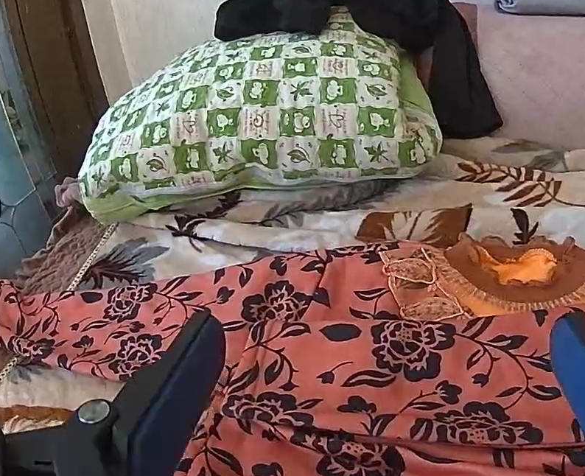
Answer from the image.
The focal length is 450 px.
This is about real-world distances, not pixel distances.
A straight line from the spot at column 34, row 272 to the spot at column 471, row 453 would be 616mm long.
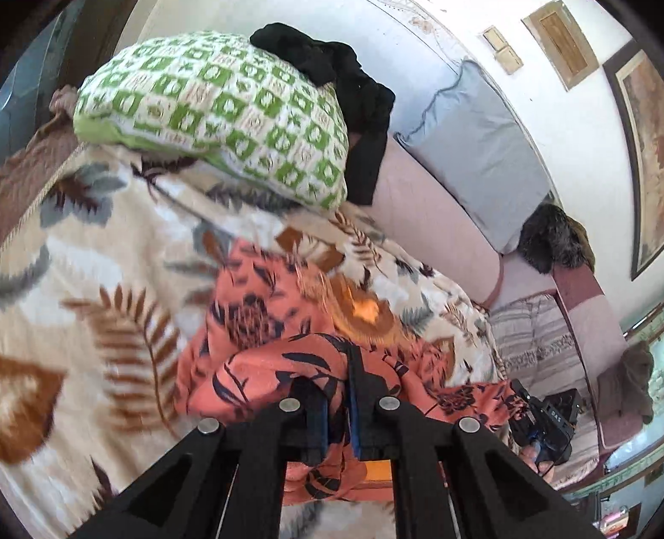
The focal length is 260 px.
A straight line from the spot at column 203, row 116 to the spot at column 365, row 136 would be 371mm long.
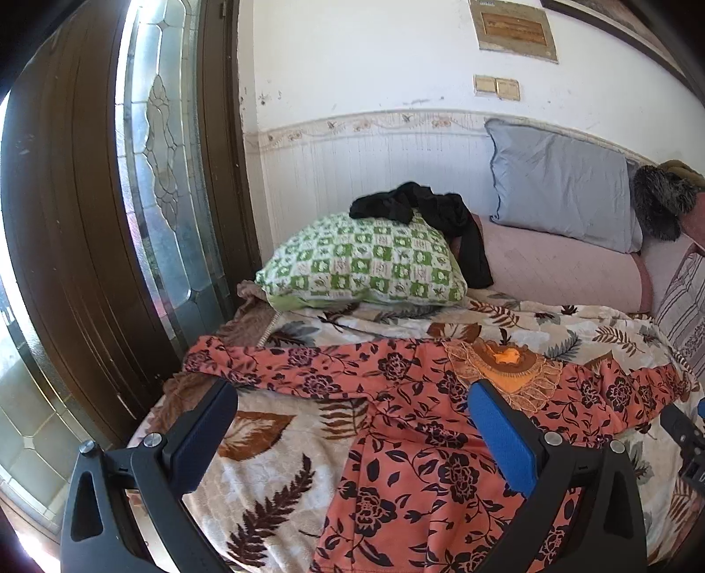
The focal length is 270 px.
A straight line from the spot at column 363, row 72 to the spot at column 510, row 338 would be 1042mm long.
